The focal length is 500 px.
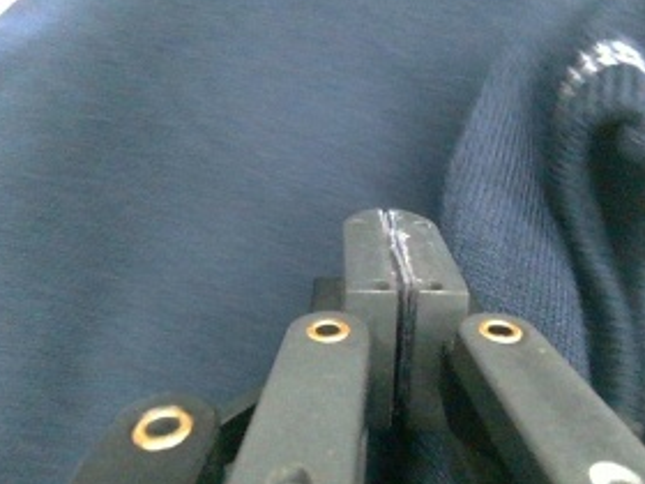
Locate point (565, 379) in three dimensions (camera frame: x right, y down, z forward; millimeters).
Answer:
(30, 17, 61)

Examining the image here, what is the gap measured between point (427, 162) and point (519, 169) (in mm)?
47

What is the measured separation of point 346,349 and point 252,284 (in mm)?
65

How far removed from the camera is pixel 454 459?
77 millimetres

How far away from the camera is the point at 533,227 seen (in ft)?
0.336

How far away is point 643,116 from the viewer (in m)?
0.111

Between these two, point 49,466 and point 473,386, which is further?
point 49,466

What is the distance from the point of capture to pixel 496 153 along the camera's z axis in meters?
0.112

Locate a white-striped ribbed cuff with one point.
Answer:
(620, 125)

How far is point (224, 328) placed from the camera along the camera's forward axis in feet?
0.399

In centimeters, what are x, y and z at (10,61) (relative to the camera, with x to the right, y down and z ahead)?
(-9.1, -5.3, 14.9)

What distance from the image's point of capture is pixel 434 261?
0.279 ft

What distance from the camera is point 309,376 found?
0.206 feet

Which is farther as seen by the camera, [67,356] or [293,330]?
[67,356]

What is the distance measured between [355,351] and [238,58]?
125mm

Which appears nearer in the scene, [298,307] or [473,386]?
[473,386]

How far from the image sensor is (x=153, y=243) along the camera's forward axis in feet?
0.436

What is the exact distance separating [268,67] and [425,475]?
0.130 metres
